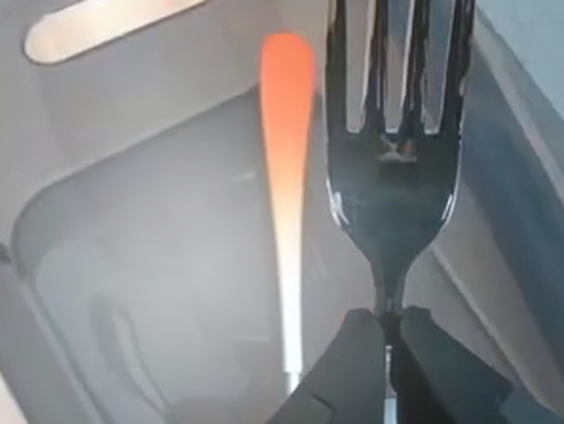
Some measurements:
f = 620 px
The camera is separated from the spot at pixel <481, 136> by 22.3 centimetres.
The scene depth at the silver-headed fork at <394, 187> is 10.3 centimetres.
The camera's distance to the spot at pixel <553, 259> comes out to 20.9 centimetres.
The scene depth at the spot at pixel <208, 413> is 19.1 centimetres.
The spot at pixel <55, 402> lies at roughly 18.8 centimetres from the camera.
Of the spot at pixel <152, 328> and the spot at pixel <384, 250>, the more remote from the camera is the spot at pixel <152, 328>.
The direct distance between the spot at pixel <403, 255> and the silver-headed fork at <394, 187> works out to 1.2 centimetres.
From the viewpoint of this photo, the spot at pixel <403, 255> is 10.0 centimetres away.
